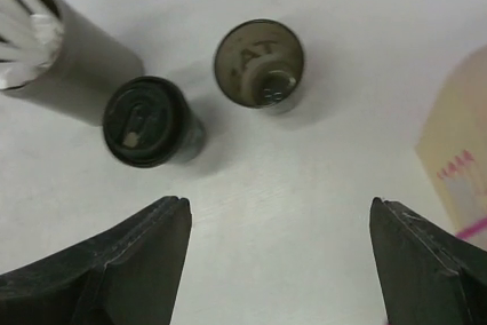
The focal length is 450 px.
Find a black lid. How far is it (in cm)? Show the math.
Pixel: (148, 111)
Opposite edges: (131, 163), (159, 78)
Span in pixels = √((159 − 131)² + (163 − 78)²) = 89 px
Real span ≈ 8.6 cm
Distance = focal length × real span ÷ span in pixels = 450 × 8.6 ÷ 89 = 43.5 cm
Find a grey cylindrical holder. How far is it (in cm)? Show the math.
Pixel: (92, 64)
Opposite edges: (58, 111), (88, 21)
Span in pixels = √((88 − 58)² + (111 − 21)²) = 95 px
Real span ≈ 9.6 cm
Distance = focal length × real span ÷ span in pixels = 450 × 9.6 ÷ 95 = 45.5 cm
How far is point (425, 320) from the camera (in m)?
0.087
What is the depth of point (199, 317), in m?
0.480
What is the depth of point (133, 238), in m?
0.093
